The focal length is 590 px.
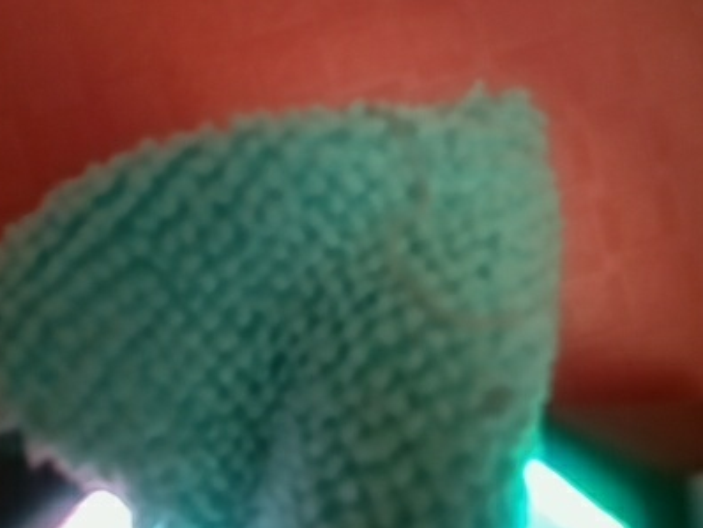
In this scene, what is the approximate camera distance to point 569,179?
0.204ft

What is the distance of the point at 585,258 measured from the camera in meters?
0.063

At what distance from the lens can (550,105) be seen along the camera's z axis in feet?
0.203

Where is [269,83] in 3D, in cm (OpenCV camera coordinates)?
(-0.8, -1.8, 6.0)

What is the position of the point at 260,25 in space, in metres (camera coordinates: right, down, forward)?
(-0.009, -0.024, 0.059)

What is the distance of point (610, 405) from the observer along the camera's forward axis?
6.2cm

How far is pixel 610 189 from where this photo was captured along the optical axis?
6.3cm

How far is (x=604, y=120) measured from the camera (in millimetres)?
62

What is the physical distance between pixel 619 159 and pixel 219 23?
0.044 meters

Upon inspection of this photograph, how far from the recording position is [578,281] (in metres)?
0.063

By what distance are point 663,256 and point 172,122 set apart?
0.054m

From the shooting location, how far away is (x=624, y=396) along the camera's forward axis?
6.4 centimetres

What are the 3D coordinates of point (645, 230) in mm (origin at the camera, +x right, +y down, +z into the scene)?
(31, -4, 63)

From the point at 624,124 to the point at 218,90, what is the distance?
0.139 ft

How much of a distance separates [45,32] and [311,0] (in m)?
0.028

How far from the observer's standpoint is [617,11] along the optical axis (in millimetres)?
62
